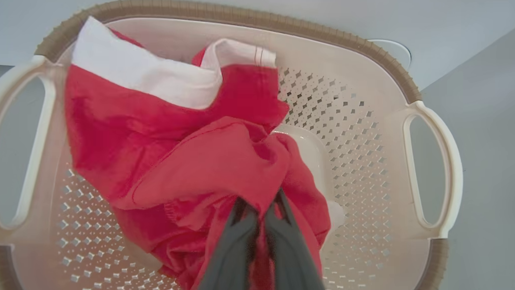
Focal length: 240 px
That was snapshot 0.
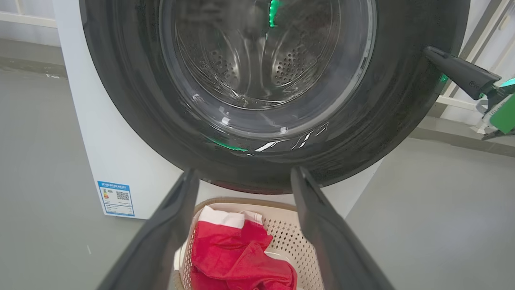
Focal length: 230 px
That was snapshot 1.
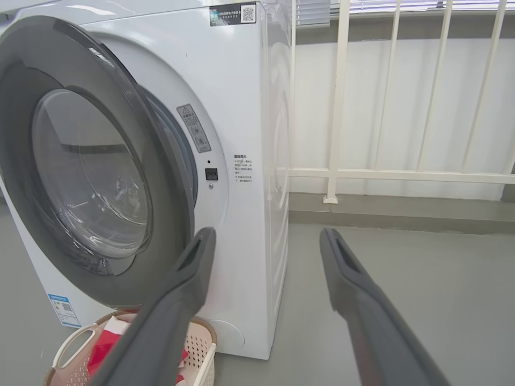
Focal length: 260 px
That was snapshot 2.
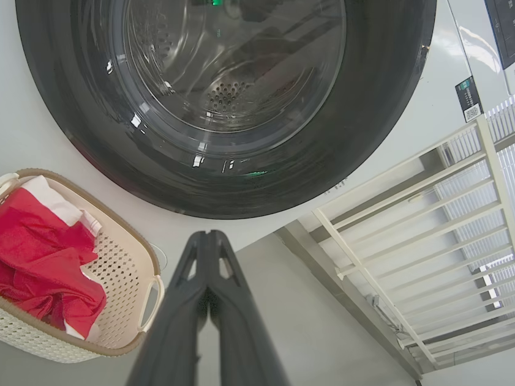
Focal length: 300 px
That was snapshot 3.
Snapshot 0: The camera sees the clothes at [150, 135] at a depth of 20.0cm.
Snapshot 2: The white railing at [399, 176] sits 129.8cm from the camera.
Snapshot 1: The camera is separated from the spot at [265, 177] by 43.5cm.
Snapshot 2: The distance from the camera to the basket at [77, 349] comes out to 51.7cm.
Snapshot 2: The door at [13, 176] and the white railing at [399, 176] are 141.8cm apart.
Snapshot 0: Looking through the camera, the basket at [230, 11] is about 21.4cm away.
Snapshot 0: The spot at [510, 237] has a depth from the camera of 36.7cm.
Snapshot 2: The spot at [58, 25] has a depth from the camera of 34.0cm.
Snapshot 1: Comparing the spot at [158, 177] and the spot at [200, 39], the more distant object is the spot at [158, 177].
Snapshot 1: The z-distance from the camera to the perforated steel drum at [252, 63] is 40.8cm.
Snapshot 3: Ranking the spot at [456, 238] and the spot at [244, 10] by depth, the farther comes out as the spot at [456, 238].
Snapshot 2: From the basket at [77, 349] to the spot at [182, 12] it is 65.5cm.
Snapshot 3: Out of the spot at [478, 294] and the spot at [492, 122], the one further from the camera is the spot at [478, 294].
